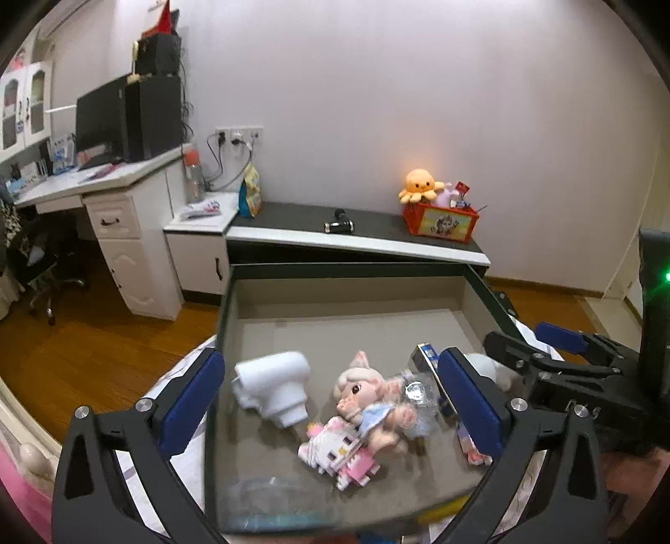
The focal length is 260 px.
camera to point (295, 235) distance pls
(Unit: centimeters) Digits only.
101.1

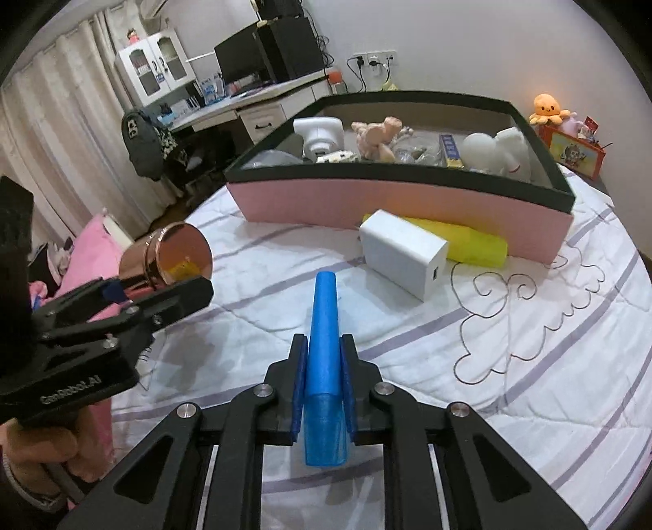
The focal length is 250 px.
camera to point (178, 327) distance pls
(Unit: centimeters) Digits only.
17.8

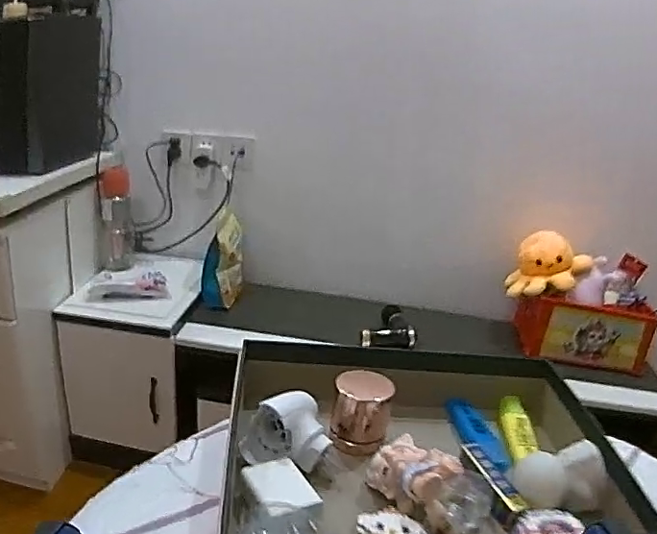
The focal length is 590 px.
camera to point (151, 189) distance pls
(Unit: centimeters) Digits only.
151.9

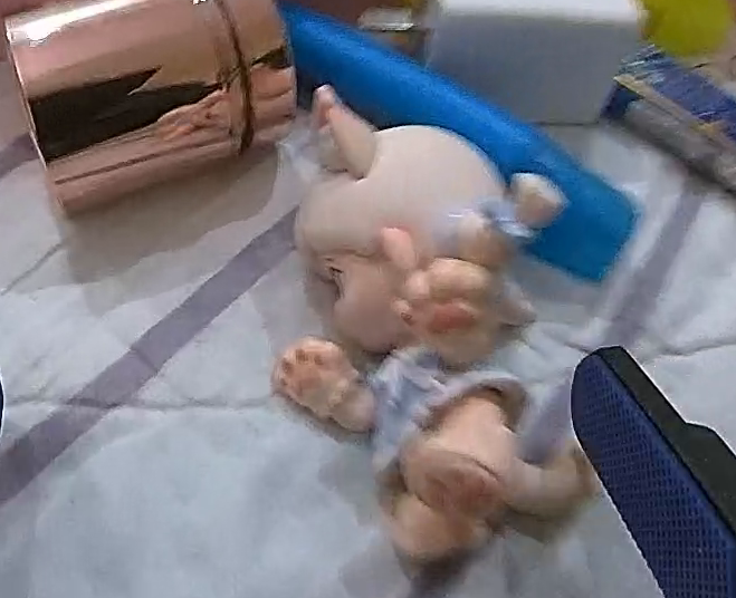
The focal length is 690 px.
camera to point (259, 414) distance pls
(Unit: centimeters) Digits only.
12.4

